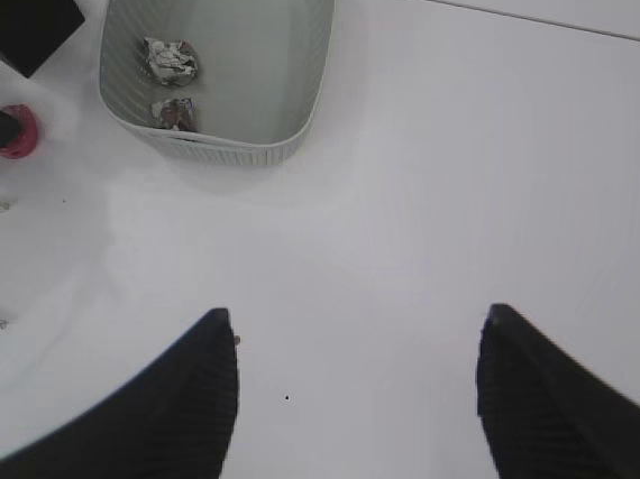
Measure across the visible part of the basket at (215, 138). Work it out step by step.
True size ≈ 16.3 cm
Opposite edges: (99, 62), (325, 62)
Size in the image = 325 - 99 = 226 px
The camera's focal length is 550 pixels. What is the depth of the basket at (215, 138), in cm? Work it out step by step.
Distance from the camera = focal length × true size / size in the image = 550 × 16.3 / 226 = 39.7 cm
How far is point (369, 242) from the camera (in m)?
0.464
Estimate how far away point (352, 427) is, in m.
0.427
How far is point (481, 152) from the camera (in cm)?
49.8
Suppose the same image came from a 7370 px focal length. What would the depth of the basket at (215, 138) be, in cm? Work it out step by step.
Distance from the camera = focal length × true size / size in the image = 7370 × 16.3 / 226 = 531.6 cm
